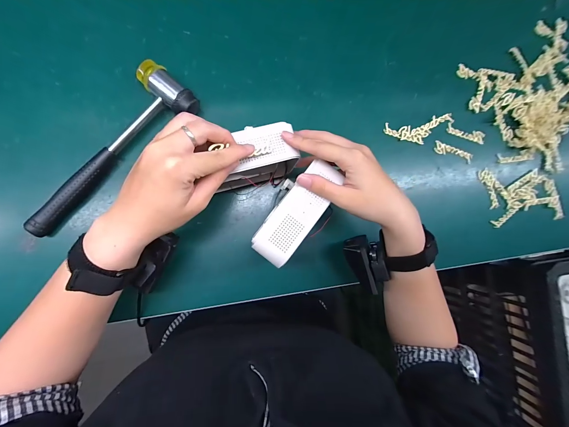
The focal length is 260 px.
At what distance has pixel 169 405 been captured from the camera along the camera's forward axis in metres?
0.18

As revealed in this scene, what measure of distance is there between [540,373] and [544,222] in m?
0.24

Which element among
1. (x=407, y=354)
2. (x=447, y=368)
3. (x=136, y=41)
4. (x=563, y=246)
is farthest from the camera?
(x=563, y=246)

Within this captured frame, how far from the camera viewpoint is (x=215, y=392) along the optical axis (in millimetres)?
192

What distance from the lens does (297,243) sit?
0.879 feet

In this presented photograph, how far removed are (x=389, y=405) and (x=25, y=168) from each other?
0.49 meters

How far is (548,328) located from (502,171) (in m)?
0.23

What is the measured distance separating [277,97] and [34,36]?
32.8cm

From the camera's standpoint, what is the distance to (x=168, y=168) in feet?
0.64

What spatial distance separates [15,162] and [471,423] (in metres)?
0.57

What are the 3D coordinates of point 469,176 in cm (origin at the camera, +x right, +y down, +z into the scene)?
(29.5, -5.8, 40.7)

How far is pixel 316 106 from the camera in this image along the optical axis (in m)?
0.38

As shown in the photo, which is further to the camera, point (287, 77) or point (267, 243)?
point (287, 77)

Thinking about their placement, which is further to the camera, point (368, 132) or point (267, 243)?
point (368, 132)

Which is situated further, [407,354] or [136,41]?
[136,41]

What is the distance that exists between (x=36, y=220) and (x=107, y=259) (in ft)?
0.56

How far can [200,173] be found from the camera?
0.22m

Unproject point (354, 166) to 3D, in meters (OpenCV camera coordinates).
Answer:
(0.070, -0.047, 0.253)

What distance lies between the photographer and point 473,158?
406mm

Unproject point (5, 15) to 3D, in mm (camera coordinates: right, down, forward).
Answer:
(-364, -259, 334)

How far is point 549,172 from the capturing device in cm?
42.4

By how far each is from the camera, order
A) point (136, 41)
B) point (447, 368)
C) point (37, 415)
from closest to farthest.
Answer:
point (37, 415)
point (447, 368)
point (136, 41)

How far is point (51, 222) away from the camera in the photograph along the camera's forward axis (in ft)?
1.03
